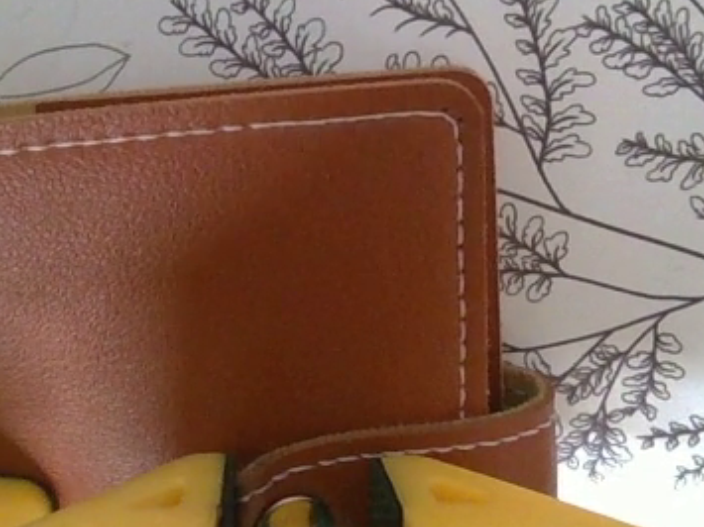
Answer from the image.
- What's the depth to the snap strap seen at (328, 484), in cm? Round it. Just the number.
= 9
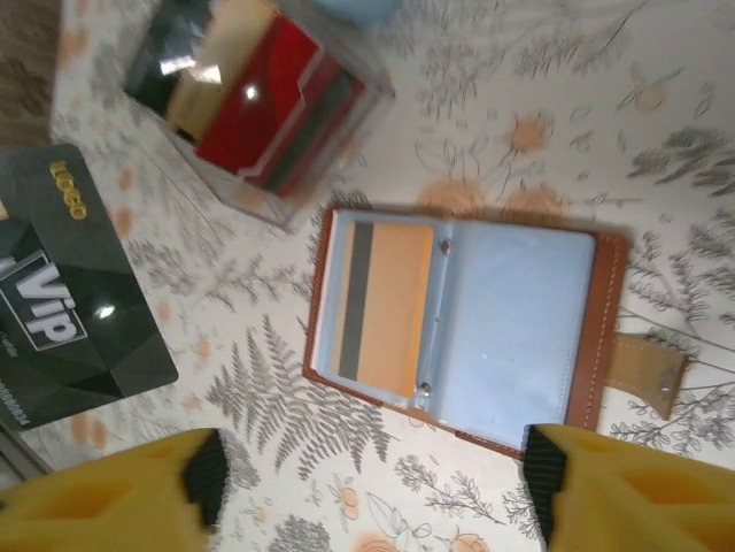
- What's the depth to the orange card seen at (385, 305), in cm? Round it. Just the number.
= 23
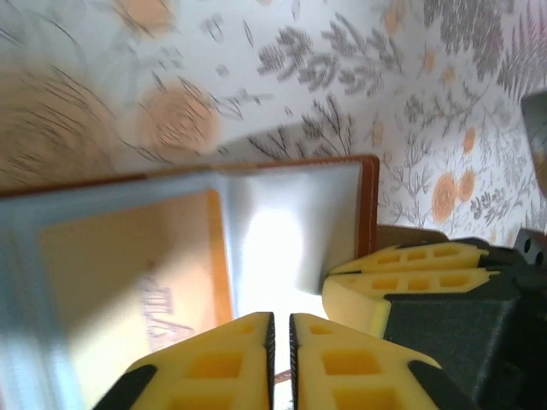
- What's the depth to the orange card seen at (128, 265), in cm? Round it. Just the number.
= 10
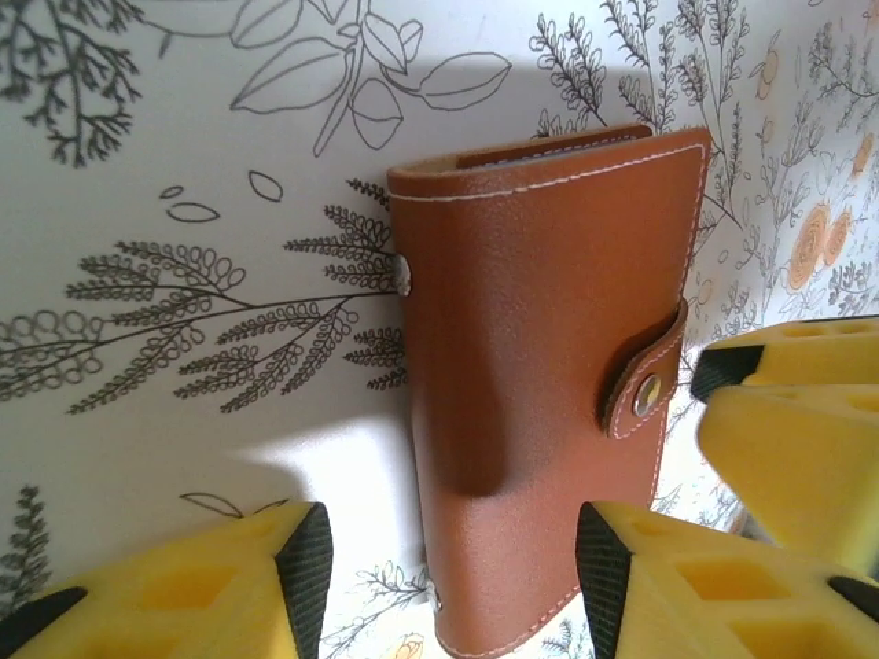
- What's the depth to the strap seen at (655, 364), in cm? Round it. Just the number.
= 11
